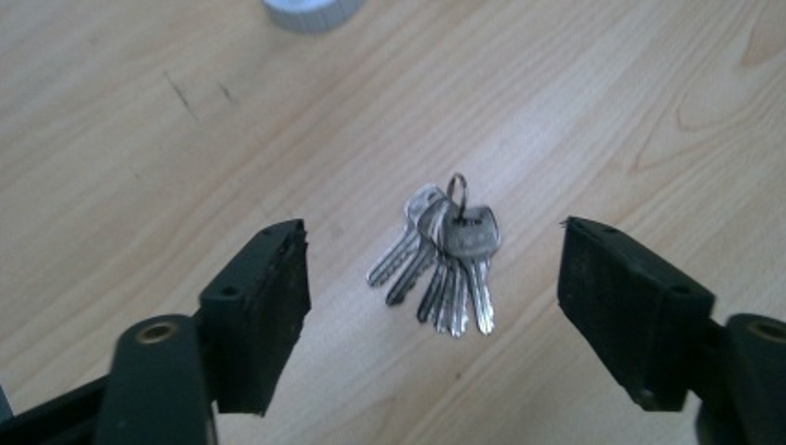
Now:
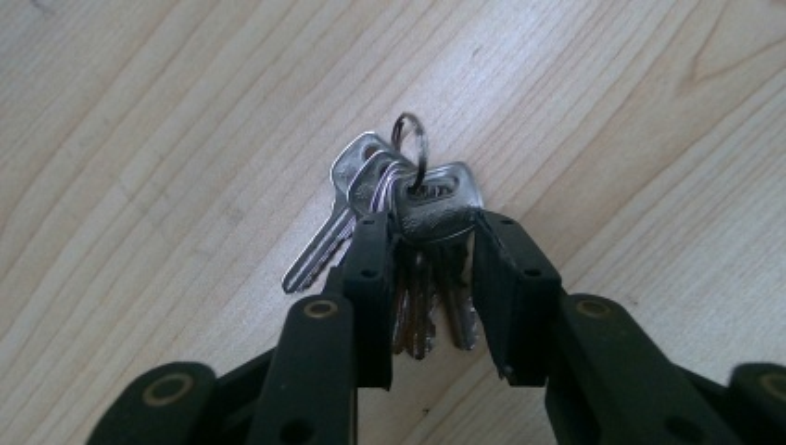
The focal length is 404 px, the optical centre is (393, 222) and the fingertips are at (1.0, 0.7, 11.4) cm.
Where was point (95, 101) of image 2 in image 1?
[254, 154]
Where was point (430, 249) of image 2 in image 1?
[465, 259]
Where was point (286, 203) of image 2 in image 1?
[373, 225]
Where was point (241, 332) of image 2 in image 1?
[332, 311]
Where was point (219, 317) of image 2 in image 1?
[317, 299]
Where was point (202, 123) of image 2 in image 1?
[323, 172]
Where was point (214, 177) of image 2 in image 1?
[326, 206]
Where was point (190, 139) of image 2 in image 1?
[312, 182]
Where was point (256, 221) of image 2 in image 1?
[351, 236]
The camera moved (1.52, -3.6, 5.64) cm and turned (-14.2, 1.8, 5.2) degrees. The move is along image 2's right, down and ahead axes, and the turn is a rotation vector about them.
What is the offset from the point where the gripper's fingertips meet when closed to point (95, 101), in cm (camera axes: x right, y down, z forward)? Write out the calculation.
In image 1: (254, 154)
Lens distortion: small
Corrected for the turn = (254, 154) rotated by (14.2, -1.8, -5.2) degrees = (218, 58)
Parallax in x = 218 - 95 = 123 px
Pixels from centre = 218 - 393 = -175 px
Depth = (focal length · move right - pixels from centre · move ahead) / parallax = (404 · 1.52 - (-175) · 5.64) / 123 = (614.08 - (-987)) / 123 = 1601.08 / 123 = 13.0 cm
Right of the camera ≈ -9.7 cm
Down from the camera ≈ -4.0 cm
Offset = (right, down, depth) - fingertips = (-9.7, -4.0, 13.0) - (1.0, 0.7, 11.4) = (-10.7, -4.7, 1.6) cm
Between the fingers? no
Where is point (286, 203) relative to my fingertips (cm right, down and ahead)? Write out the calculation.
In image 1: (373, 225)
Lens distortion: small
Corrected for the turn = (373, 225) rotated by (14.2, -1.8, -5.2) degrees = (355, 125)
Parallax in y = 125 - 203 = -78 px
Pixels from centre = 125 - 222 = -97 px
Depth = (focal length · move down - pixels from centre · move ahead) / parallax = (404 · (-3.6) - (-97) · 5.64) / (-78) = (-1454.4 - (-547.08)) / (-78) = -907.32 / (-78) = 11.6 cm
Right of the camera = (x - centre x) · depth / focal length = (286 - 393) · 11.6 / 404 = -3.1 cm
Down from the camera = (y - centre y) · depth / focal length = (203 - 222) · 11.6 / 404 = -0.5 cm
Offset = (right, down, depth) - fingertips = (-3.1, -0.5, 11.6) - (1.0, 0.7, 11.4) = (-4.1, -1.2, 0.2) cm
Between the fingers? maybe
